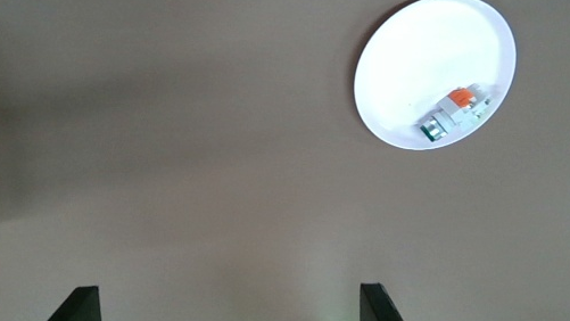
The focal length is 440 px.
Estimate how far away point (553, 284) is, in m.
0.693
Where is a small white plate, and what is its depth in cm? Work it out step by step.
Position in the image: (445, 42)
Edge pixels: (373, 133), (496, 10)
Apparent size = sqrt((496 - 373)^2 + (133 - 10)^2) = 174 px
True size ≈ 18.7 cm
Depth = focal length * true size / apparent size = 440 * 18.7 / 174 = 47.3 cm
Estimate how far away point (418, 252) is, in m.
0.639
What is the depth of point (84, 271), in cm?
61.0
